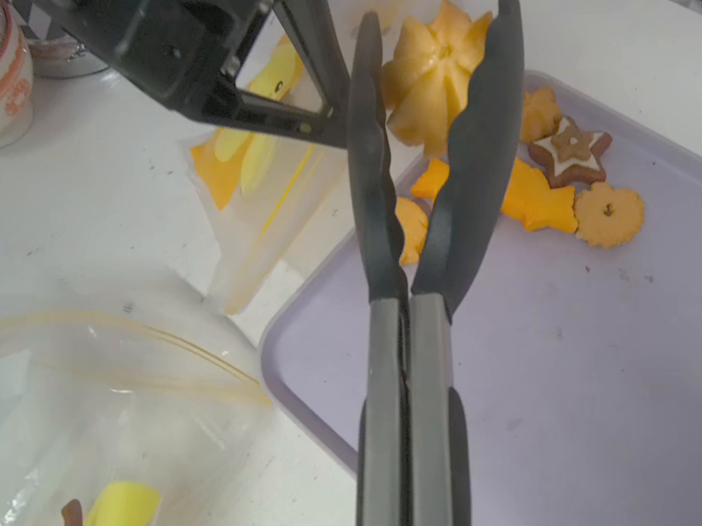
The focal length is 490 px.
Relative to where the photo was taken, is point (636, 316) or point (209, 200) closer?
point (636, 316)

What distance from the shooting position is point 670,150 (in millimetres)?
332

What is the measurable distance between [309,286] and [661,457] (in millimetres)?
214

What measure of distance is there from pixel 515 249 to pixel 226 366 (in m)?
0.19

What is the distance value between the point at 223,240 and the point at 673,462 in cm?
28.6

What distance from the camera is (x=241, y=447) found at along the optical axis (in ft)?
0.87

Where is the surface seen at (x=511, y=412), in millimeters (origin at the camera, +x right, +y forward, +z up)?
(89, 259, -77)

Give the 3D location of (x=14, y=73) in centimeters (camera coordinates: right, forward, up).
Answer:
(-22.9, 36.0, 11.8)

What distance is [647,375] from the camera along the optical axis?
26.1cm

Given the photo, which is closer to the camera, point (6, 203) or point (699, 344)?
point (699, 344)

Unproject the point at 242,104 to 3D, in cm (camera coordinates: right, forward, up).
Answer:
(-4.0, 19.1, 5.3)

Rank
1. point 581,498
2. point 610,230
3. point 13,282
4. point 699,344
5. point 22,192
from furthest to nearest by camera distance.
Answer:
point 22,192
point 13,282
point 610,230
point 699,344
point 581,498

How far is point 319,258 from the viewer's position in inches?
12.36

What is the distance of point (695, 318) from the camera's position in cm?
27.5

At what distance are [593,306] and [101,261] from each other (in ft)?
1.02

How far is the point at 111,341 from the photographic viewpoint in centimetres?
30.2

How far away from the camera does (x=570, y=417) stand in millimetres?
254

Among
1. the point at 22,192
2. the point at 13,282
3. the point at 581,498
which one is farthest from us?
the point at 22,192

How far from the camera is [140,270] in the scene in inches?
12.75

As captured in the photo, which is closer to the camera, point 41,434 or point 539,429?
point 539,429

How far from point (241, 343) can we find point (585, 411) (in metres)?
0.20

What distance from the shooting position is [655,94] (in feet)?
1.18

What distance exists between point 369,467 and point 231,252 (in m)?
0.26
